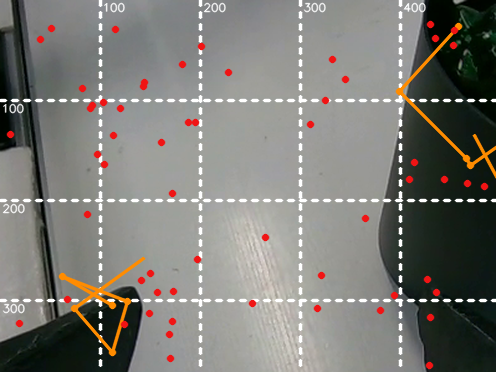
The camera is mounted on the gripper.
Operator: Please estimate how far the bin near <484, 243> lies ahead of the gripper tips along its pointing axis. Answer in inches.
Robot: 4.6
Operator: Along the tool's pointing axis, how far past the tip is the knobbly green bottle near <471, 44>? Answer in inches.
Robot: 8.6
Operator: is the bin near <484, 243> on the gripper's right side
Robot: Yes
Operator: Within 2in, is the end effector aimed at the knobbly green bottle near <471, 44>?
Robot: No
